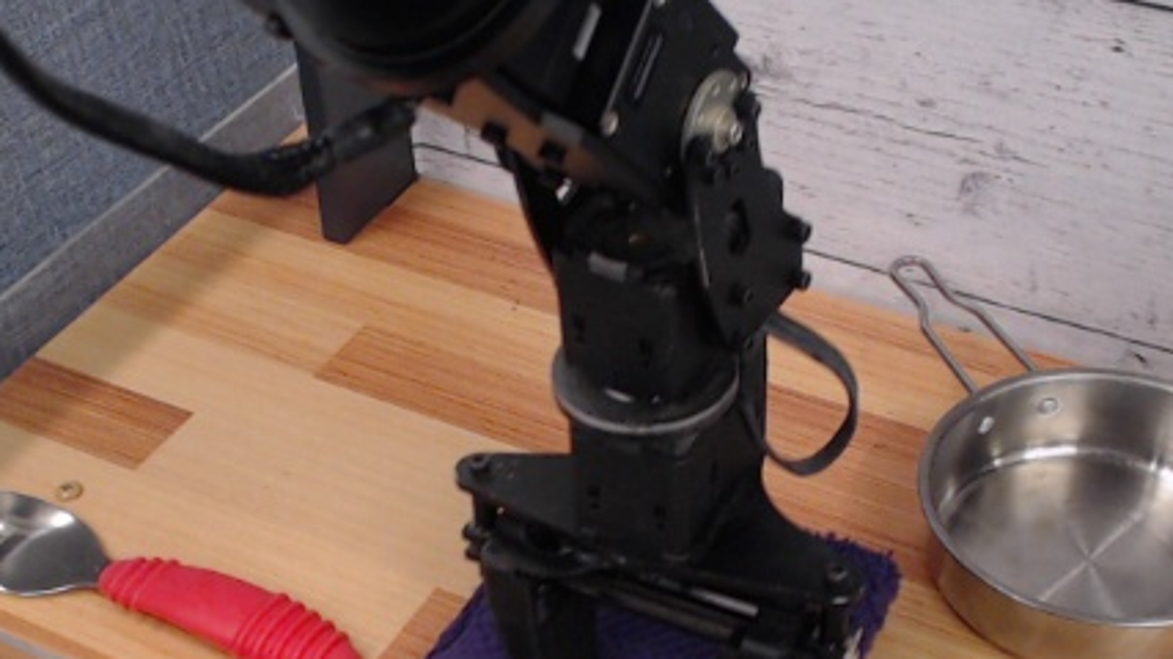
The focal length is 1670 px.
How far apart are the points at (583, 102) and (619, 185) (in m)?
0.023
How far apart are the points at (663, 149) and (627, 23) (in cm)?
2.4
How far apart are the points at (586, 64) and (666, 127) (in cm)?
1.9
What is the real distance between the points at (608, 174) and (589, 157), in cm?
0.8
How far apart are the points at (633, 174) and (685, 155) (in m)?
0.015
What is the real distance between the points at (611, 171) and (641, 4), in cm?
2.8
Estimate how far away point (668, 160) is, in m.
0.288
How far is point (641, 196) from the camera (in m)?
0.293
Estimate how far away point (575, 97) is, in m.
0.270
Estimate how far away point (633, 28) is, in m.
0.268
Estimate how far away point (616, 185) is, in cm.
29.1
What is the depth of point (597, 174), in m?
0.288
